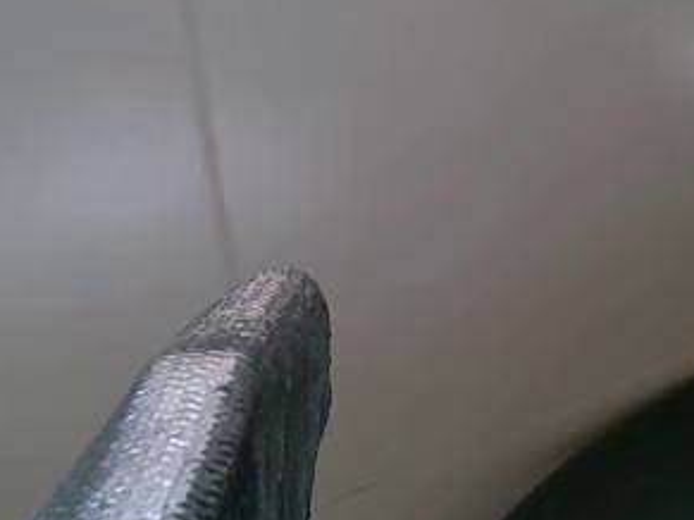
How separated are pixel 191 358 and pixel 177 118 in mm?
183

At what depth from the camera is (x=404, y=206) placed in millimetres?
294

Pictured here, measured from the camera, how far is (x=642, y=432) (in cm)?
36.7

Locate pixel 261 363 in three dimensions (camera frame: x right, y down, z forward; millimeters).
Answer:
(-7, 8, 77)

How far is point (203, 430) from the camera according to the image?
69 millimetres

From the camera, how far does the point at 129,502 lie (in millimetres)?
64

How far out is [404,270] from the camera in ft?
0.998

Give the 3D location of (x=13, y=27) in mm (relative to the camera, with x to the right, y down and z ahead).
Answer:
(-75, -53, 227)

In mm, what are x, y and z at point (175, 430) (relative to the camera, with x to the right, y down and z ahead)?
(-12, 12, 69)

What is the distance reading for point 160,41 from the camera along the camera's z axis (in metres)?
0.242

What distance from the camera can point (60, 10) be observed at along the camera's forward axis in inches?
9.03

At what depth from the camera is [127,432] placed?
70 mm

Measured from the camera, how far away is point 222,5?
0.245m

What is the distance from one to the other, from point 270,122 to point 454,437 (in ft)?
0.466
